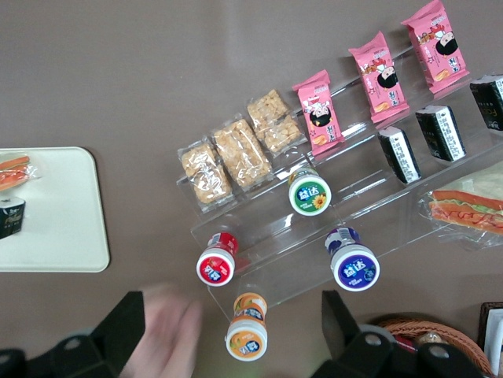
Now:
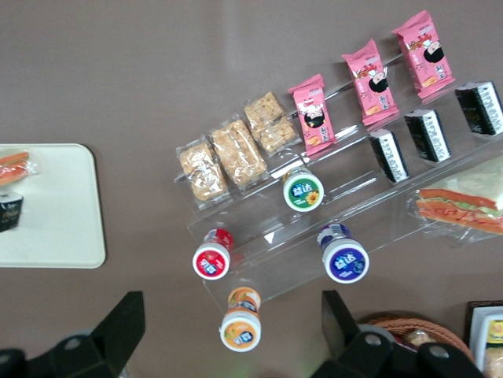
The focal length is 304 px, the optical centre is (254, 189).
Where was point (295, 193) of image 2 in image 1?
[301, 196]
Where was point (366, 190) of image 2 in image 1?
[376, 191]
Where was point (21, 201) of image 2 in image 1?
[23, 205]
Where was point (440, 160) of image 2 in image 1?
[454, 159]
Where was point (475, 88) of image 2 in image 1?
[493, 82]
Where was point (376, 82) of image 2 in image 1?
[385, 77]
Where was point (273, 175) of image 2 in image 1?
[278, 175]
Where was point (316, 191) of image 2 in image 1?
[323, 195]
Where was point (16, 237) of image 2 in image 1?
[19, 242]
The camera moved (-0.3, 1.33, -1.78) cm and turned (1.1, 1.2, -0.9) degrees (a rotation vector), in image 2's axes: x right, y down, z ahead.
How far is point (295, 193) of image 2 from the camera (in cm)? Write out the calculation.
Same point in image 1: (301, 196)
Lens distortion: small
With the camera's turn undone = (301, 196) rotated by (-1.1, -1.2, 0.9) degrees = (294, 202)
Parallax in y = 202 - 193 = 9 px, too small to triangulate
Depth ≈ 42.8 cm
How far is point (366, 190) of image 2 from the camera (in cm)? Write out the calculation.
Same point in image 1: (376, 191)
Lens distortion: small
With the camera's turn undone = (376, 191) rotated by (-1.1, -1.2, 0.9) degrees = (369, 199)
Parallax in y = 199 - 190 = 9 px, too small to triangulate
Depth ≈ 58.5 cm
